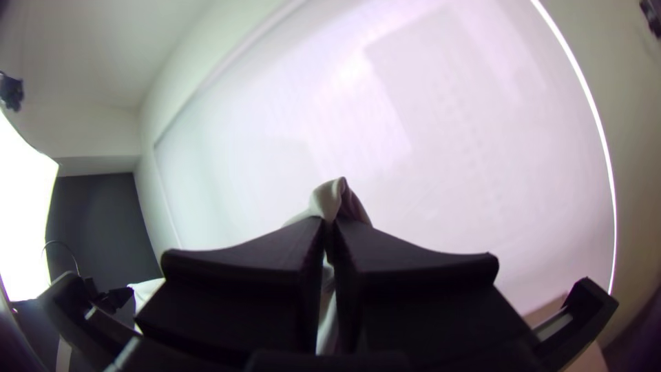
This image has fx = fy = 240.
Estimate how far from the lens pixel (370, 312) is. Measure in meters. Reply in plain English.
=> The distance from the camera to pixel (370, 312) is 0.04 m.
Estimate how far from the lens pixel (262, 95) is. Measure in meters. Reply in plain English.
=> The distance from the camera to pixel (262, 95) is 0.80 m.
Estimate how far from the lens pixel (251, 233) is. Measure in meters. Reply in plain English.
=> The distance from the camera to pixel (251, 233) is 0.83 m.
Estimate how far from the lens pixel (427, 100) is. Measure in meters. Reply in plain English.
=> The distance from the camera to pixel (427, 100) is 0.57 m.
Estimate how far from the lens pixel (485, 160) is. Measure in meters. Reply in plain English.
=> The distance from the camera to pixel (485, 160) is 0.51 m.
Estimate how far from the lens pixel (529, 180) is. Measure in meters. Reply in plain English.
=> The distance from the camera to pixel (529, 180) is 0.45 m.
